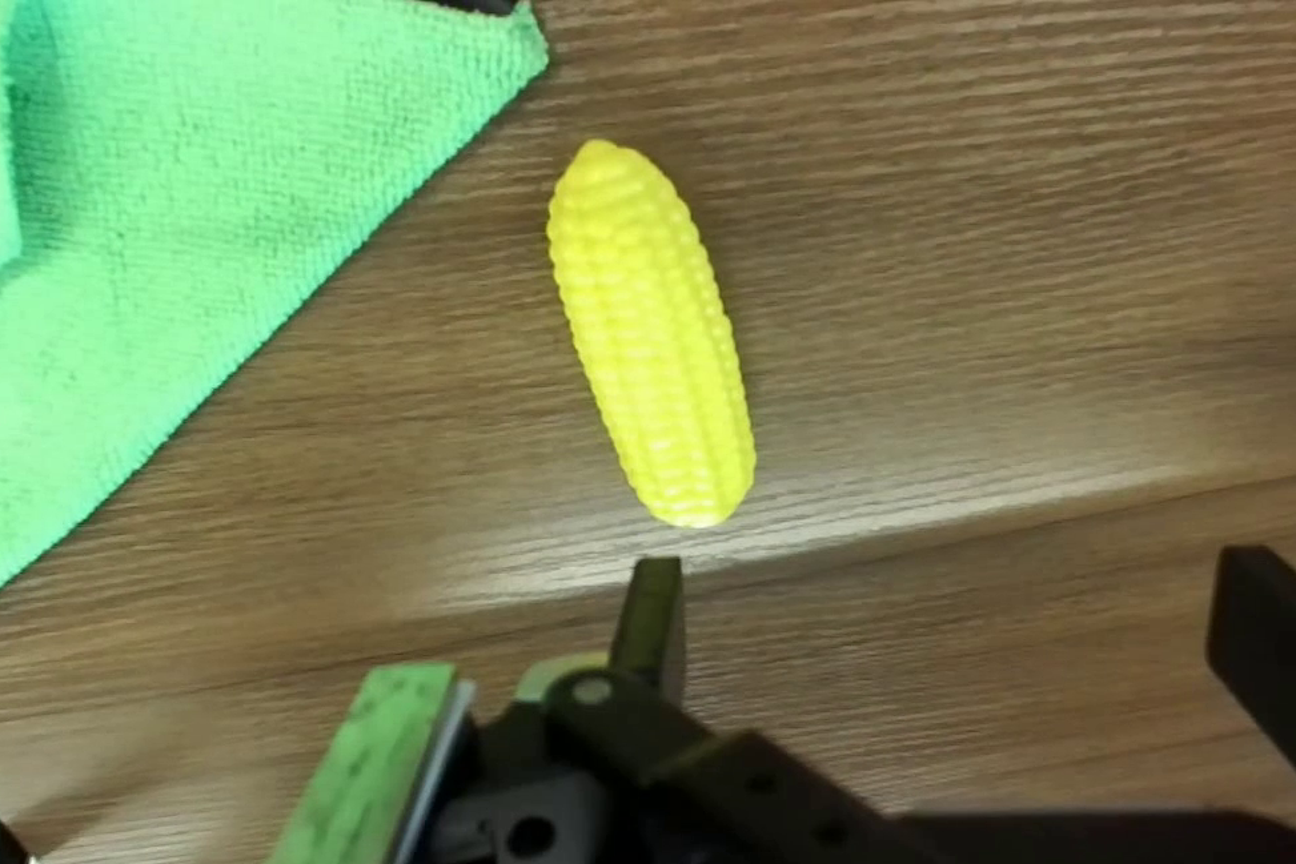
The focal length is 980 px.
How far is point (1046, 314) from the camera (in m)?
0.242
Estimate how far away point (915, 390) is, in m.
0.251
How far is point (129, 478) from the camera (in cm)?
25.0
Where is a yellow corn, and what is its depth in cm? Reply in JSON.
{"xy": [636, 281], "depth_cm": 20.3}
